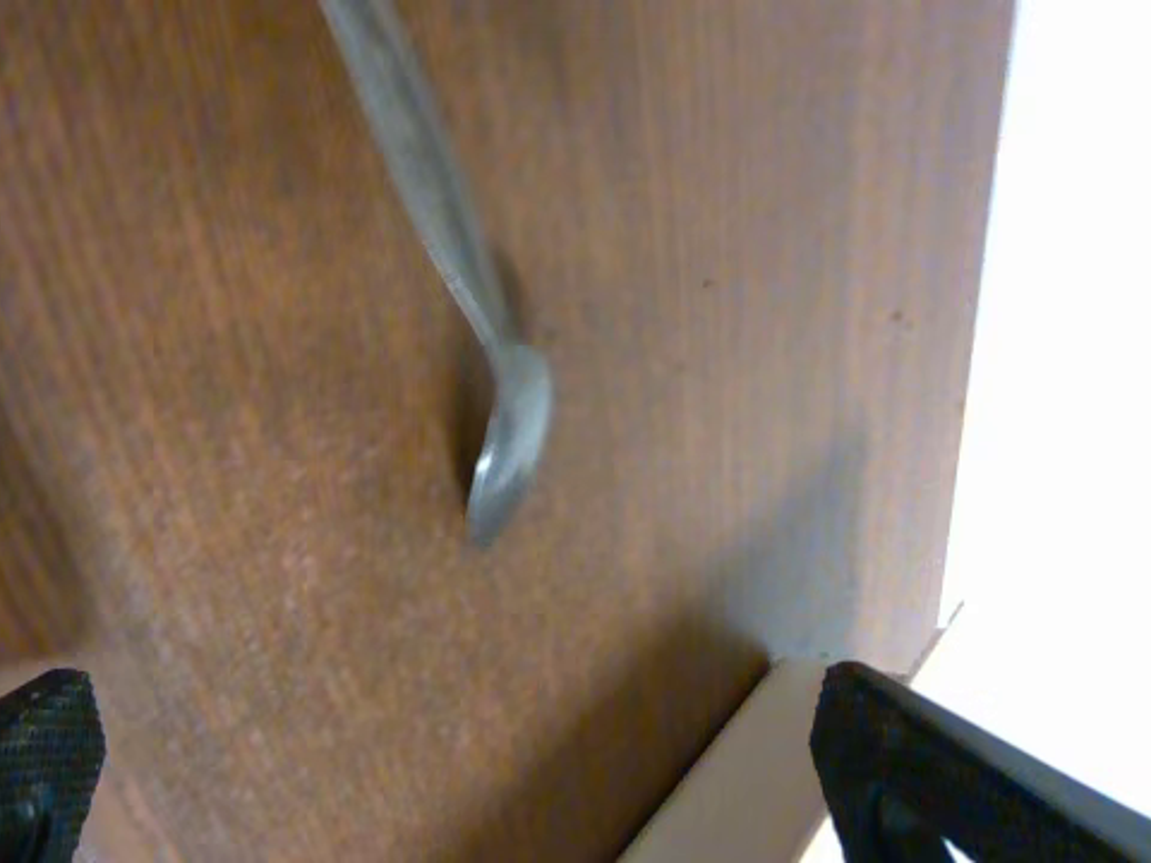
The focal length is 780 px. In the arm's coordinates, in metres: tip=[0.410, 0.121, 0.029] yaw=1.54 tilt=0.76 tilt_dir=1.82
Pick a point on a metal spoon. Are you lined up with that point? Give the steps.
Metal spoon: at (404, 133)
Where the gripper would land if lowered vertically: (279, 590)
Error right in the picture ≈ 0.025 m
Error up in the picture ≈ 0.071 m
Picture right, in the arm's axes = (cos(yaw), sin(yaw)) = (cos(1.54), sin(1.54)) = (0.031, 1.000)
Picture up, in the arm's axes = (-sin(yaw), cos(yaw)) = (-1.000, 0.031)
Move = error right × picture right + error up × picture up = 0.025 × (0.031, 1.000) + 0.071 × (-1.000, 0.031) = (-0.070, 0.027) m
New position = tip + move = (0.410, 0.121) + (-0.070, 0.027) = (0.340, 0.148) m
Distance to move = √((-0.070)² + 0.027²) = 0.075 m
Lined up (within 0.02 m)? 0.075 ≥ 0.02, so no
